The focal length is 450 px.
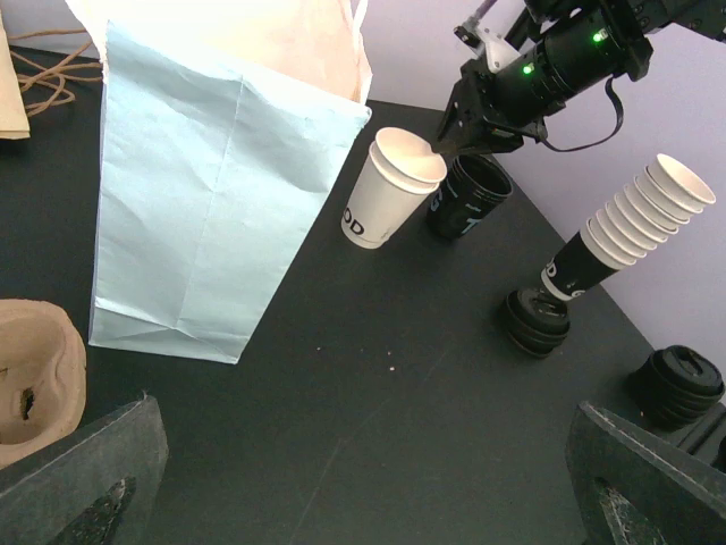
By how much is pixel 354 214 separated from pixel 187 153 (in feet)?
1.064

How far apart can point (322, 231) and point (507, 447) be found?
12.37 inches

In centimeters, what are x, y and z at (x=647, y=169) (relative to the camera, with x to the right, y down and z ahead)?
(35.9, -13.5, 55.8)

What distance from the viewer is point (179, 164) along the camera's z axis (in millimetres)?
218

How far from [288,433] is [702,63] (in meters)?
0.793

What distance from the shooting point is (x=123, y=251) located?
26.4 cm

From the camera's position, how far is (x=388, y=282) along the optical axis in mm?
531

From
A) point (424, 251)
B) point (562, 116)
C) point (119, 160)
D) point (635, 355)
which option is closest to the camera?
point (119, 160)

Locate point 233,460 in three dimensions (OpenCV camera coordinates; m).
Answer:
(-0.099, 0.138, 0.332)

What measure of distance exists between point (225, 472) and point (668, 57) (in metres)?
0.853

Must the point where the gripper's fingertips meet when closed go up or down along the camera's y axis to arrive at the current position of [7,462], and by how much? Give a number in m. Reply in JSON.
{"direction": "down", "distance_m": 0.065}

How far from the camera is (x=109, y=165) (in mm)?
220

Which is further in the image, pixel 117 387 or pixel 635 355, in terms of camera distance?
pixel 635 355

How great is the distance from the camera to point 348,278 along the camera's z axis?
0.504m

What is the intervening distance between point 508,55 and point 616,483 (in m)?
0.444

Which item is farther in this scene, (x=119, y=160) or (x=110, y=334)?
(x=110, y=334)

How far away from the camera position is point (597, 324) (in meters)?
0.684

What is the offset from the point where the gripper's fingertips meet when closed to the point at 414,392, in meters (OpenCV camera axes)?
(0.050, 0.084, 0.352)

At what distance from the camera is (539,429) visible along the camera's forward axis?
19.37 inches

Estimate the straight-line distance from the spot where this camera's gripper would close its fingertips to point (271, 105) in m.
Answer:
0.146

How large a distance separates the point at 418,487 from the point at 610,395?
34.9 centimetres

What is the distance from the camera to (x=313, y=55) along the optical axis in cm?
31.6

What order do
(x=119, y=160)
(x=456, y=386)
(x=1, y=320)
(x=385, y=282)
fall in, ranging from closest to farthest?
1. (x=119, y=160)
2. (x=1, y=320)
3. (x=456, y=386)
4. (x=385, y=282)

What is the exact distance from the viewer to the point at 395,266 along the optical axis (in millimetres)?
554

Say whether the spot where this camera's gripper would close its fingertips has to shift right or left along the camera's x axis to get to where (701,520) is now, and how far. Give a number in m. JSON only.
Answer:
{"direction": "right", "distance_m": 0.044}

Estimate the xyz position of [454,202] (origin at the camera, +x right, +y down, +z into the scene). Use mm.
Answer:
(119, -97, 588)
